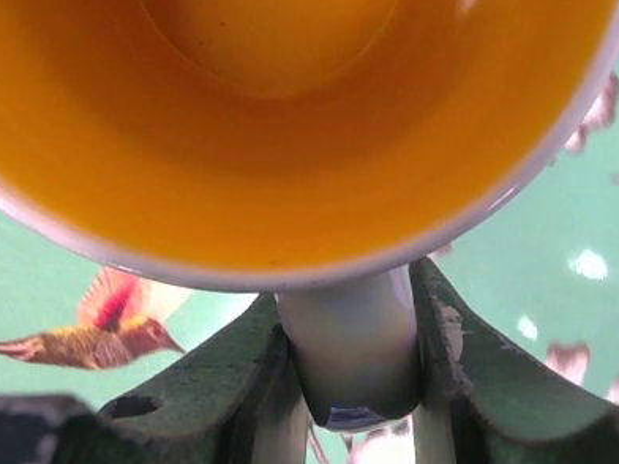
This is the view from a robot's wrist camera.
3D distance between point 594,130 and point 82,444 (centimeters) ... 19.6
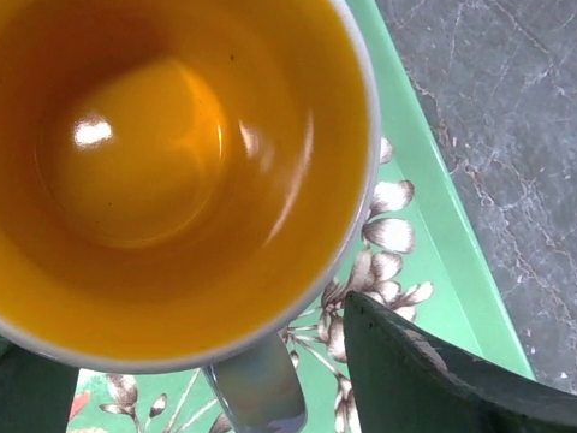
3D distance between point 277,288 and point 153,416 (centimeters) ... 14.5
